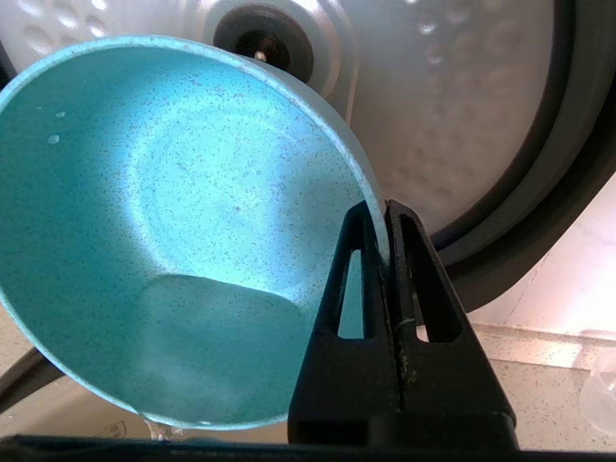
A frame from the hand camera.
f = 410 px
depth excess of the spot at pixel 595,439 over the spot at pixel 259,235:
23.3 cm
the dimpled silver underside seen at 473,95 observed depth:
15.5 cm
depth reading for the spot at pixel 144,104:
13.7 cm
